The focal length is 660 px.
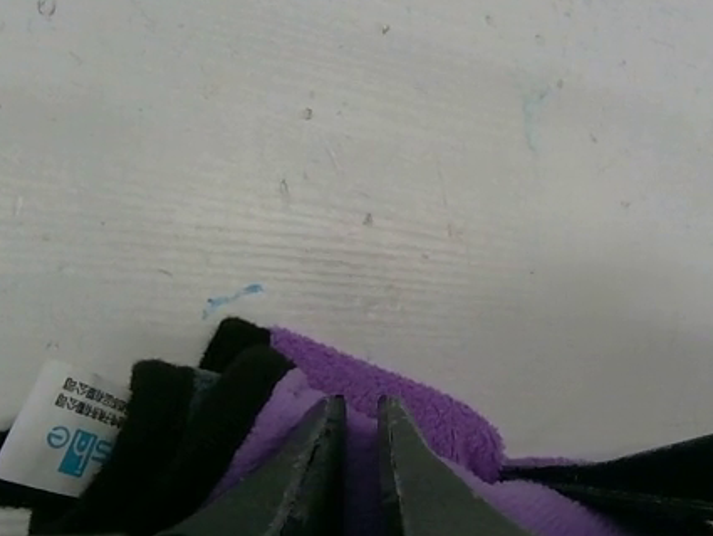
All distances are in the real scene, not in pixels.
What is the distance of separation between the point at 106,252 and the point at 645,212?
6.48 inches

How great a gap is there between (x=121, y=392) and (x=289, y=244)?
5.5cm

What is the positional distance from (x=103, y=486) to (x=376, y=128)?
0.113 m

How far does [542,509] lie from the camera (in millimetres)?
137

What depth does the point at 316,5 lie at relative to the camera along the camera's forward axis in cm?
18.3

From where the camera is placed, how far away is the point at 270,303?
0.543 ft

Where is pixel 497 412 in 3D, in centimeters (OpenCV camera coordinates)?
(4.0, 4.1, 18.2)

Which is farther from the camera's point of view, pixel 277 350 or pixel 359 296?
pixel 359 296

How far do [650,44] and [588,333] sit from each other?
0.106m

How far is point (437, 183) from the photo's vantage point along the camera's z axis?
7.37 inches

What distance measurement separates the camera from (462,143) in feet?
0.631

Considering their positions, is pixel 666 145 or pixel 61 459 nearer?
pixel 61 459

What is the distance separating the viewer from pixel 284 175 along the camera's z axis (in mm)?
172

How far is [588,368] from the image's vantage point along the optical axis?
7.67 inches

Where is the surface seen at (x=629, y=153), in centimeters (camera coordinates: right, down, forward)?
(9.1, -3.8, 21.4)

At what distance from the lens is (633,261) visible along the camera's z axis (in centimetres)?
20.8

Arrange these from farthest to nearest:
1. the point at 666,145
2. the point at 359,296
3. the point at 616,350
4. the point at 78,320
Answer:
the point at 666,145
the point at 616,350
the point at 359,296
the point at 78,320

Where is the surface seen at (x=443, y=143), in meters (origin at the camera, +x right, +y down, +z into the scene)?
(0.025, -0.036, 0.190)

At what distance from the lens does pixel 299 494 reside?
0.300 feet

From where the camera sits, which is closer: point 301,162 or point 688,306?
point 301,162

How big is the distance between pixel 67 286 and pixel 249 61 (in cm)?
7.2

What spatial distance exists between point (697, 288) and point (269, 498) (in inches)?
7.13

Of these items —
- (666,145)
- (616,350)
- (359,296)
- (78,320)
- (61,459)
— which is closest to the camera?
(61,459)
